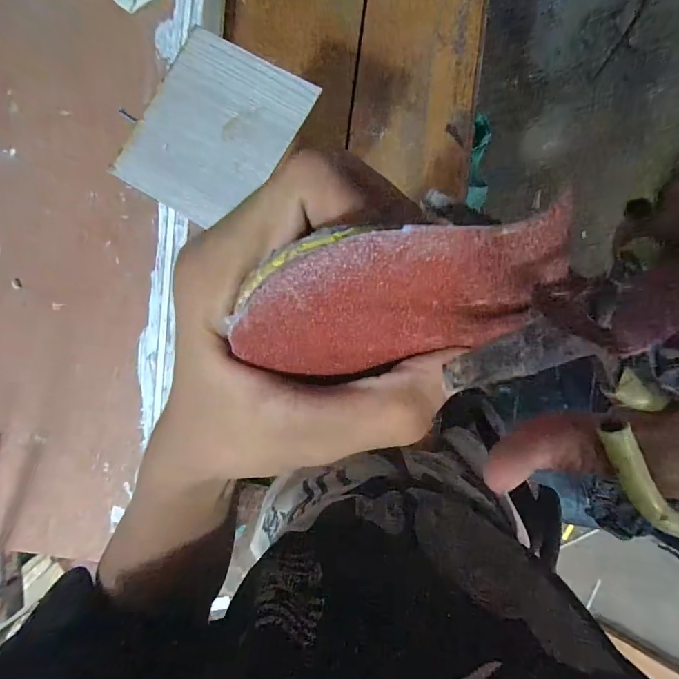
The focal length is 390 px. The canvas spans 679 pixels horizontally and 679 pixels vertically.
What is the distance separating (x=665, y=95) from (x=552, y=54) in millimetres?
387

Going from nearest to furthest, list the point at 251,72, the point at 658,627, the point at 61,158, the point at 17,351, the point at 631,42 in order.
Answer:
the point at 251,72, the point at 17,351, the point at 61,158, the point at 658,627, the point at 631,42

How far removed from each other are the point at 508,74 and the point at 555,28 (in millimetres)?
229

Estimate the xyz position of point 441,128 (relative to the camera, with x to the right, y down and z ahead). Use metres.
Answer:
(0.136, -0.281, 0.524)

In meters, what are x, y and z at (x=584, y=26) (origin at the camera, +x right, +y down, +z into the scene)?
(0.800, -1.023, 1.284)

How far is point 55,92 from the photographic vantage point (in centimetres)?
52.4

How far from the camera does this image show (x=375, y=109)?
538mm

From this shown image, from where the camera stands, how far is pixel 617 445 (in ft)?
0.392

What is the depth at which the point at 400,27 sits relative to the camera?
0.553m

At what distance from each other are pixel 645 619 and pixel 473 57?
4.834 feet

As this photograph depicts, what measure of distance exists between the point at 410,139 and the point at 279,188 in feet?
1.618

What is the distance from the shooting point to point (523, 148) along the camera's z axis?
137.7 cm

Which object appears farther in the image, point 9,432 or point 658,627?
point 658,627

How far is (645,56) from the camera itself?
124.2 cm

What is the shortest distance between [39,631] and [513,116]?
166.2 cm

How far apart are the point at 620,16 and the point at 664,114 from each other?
0.334 metres

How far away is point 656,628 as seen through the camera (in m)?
1.090

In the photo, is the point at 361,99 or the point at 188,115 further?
the point at 361,99

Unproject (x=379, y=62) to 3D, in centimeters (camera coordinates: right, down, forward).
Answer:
(5.5, -38.7, 54.8)

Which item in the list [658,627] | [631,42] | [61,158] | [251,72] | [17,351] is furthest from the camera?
[631,42]

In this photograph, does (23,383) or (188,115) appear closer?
(188,115)

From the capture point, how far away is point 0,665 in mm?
228

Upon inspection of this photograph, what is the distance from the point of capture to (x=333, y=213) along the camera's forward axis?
10.6cm
